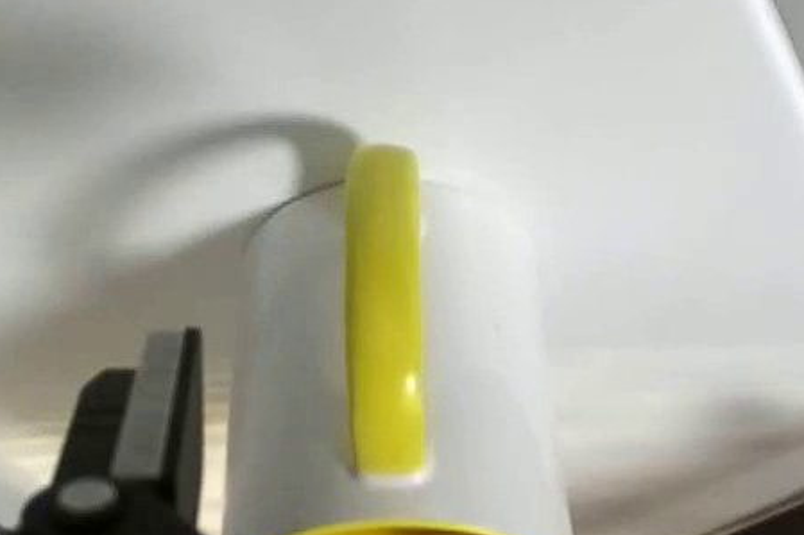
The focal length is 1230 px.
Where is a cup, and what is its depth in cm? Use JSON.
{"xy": [389, 417], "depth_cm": 24.0}
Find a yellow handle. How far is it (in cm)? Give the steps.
Location: (382, 172)
Endpoints: (380, 145), (387, 474)
Size in the image = sqrt((387 - 380)^2 + (474 - 145)^2) = 329 px
Real size: about 7.2 cm
Distance from the camera = focal length * real size / size in the image = 1230 * 7.2 / 329 = 26.9 cm
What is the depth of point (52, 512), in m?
0.111
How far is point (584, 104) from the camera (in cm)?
28.8
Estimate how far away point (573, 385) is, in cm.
37.8
